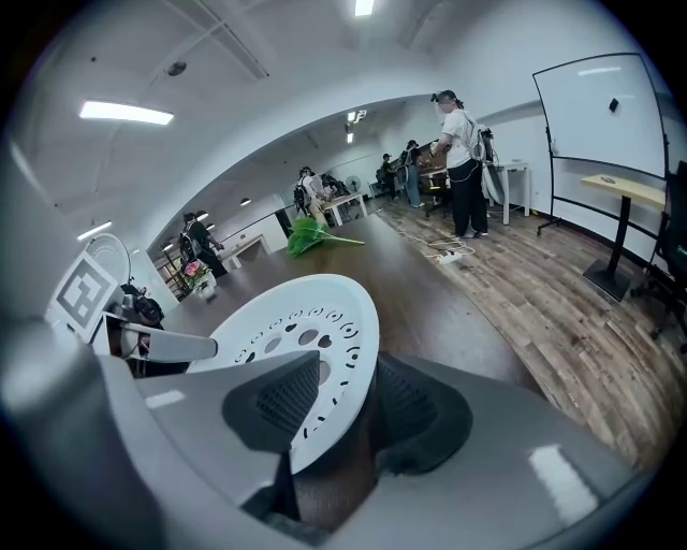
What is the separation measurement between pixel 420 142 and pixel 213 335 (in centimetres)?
485.5

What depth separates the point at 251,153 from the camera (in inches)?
84.07

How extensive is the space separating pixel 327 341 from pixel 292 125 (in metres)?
3.126

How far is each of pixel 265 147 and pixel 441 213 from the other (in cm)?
324.8

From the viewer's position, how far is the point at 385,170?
4.709 metres

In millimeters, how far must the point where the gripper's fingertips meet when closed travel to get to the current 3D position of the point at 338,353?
22

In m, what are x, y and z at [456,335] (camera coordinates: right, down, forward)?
(0.092, 0.053, 0.116)

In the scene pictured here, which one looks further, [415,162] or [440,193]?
[415,162]

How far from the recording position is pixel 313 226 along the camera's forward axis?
465 millimetres

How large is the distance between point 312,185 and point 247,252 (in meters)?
1.737

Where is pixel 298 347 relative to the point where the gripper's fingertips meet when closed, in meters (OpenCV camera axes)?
(-0.039, 0.018, 0.037)

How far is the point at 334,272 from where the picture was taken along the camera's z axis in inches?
11.85

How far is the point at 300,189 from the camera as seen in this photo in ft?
8.404

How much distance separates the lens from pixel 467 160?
1178mm

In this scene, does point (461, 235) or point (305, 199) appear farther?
point (305, 199)

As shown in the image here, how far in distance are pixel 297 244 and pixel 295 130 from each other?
2769 mm

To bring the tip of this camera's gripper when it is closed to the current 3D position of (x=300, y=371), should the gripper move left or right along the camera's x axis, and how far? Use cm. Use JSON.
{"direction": "left", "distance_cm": 1.9}

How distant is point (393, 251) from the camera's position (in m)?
0.286

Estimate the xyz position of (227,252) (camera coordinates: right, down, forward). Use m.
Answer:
(-1.848, -0.303, 2.160)

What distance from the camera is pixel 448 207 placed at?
103.17 inches

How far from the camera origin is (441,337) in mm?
121

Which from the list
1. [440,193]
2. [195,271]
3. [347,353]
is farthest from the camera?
[440,193]

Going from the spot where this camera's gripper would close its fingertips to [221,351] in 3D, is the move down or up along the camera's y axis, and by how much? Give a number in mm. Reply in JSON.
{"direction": "down", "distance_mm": 46}

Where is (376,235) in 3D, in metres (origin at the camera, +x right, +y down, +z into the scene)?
(0.072, -0.091, 0.390)

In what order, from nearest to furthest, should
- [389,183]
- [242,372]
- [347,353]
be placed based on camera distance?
1. [242,372]
2. [347,353]
3. [389,183]

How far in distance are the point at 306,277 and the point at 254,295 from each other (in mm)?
245

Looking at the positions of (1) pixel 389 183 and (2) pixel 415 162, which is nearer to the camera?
(2) pixel 415 162
